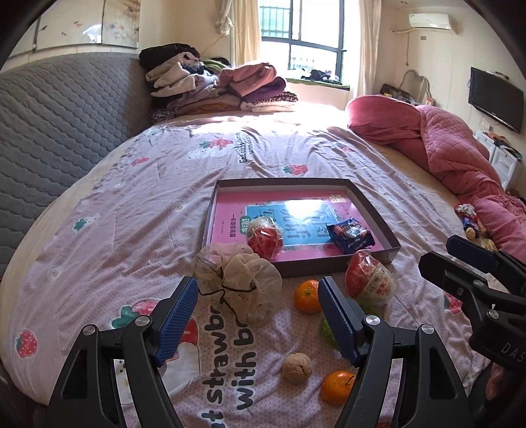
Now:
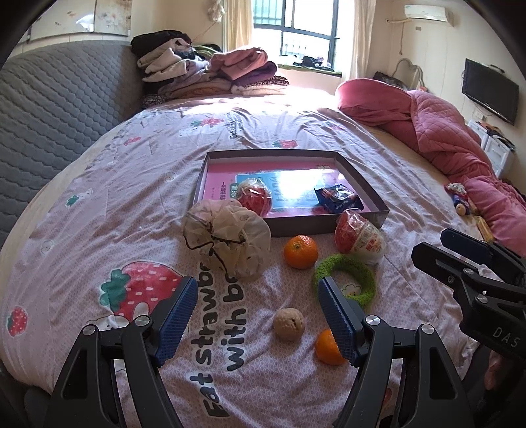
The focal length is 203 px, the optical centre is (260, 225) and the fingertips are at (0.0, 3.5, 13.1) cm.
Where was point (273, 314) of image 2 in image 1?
[282, 358]
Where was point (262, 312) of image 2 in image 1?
[271, 355]
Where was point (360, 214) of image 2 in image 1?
[371, 255]
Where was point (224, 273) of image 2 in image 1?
[234, 317]
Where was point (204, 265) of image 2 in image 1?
[214, 308]
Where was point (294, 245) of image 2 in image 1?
[305, 291]
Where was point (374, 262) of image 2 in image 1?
[383, 304]
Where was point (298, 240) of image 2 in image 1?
[309, 286]
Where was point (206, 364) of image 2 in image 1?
[217, 403]
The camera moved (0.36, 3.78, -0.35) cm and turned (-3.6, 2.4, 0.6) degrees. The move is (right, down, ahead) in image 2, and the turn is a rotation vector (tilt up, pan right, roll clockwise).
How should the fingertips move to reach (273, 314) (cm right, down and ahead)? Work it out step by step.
Match in image 1: (282, 358)
Lens distortion: too large to triangulate
Depth ≈ 20.0 cm
Right of the camera ≈ 1.5 cm
Down from the camera ≈ 9.4 cm
From the fingertips = (right, down, depth) - fingertips = (1.5, 9.4, 20.0) - (0.0, 3.5, 13.1) = (1.5, 5.9, 6.9) cm
Between the fingers? no
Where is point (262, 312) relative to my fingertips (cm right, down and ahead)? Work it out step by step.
Match in image 1: (271, 355)
Lens distortion: too large to triangulate
Depth ≈ 20.2 cm
Right of the camera ≈ 0.3 cm
Down from the camera ≈ 9.1 cm
From the fingertips = (right, down, depth) - fingertips = (0.3, 9.1, 20.2) - (0.0, 3.5, 13.1) = (0.3, 5.6, 7.1) cm
Between the fingers? no
